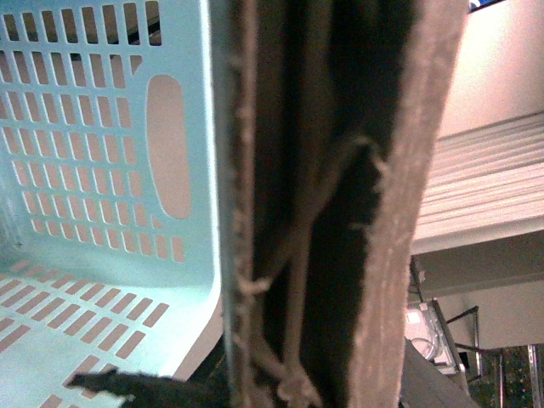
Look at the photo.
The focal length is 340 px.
(1) Compute the depth of the basket wall seen at <110, 153> in camera coordinates. Report lengths in centimetres. Answer in JSON.
Solution: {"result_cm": 25.4}
(2) Say how far pixel <161, 213> is from pixel <50, 289>. Report lengths in centimetres. Answer in JSON.
Solution: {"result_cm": 11.5}
(3) What's the depth to pixel <31, 189>? Report lengths in centimetres. Answer in JSON.
Solution: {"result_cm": 28.6}
(4) Camera-to-pixel <78, 357> range? Report lengths in centimetres. Answer in JSON.
Solution: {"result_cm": 22.7}
(5) How far is pixel <101, 249> away from the basket wall seen at <110, 153>? Report lengths in centimetres. Answer in JSON.
Solution: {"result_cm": 8.7}
